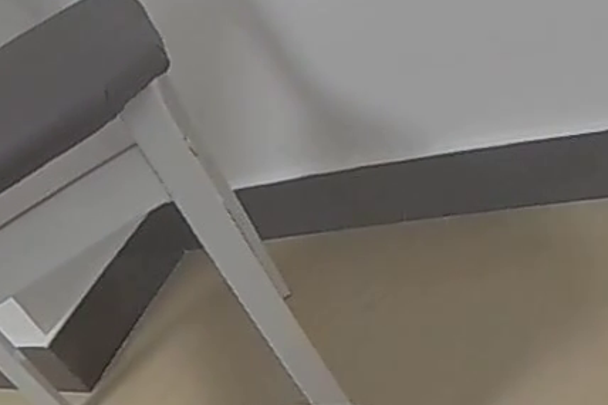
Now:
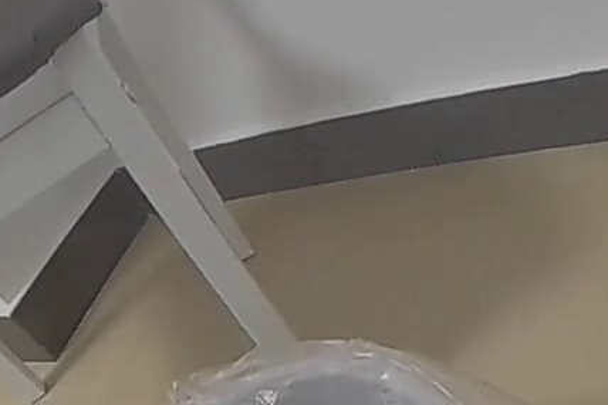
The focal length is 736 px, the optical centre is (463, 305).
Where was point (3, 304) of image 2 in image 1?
[41, 334]
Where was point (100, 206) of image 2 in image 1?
[141, 239]
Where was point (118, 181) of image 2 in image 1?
[162, 215]
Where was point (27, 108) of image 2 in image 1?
[91, 159]
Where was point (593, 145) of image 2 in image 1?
out of view
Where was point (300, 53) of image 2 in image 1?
[343, 100]
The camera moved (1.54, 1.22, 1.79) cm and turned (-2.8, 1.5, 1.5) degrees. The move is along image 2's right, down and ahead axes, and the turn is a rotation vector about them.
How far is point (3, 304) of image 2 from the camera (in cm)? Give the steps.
In image 1: (41, 334)
Lens distortion: too large to triangulate
Estimated depth ≈ 83.4 cm
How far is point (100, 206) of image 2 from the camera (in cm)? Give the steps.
In image 1: (141, 239)
Lens distortion: too large to triangulate
Estimated depth ≈ 98.9 cm
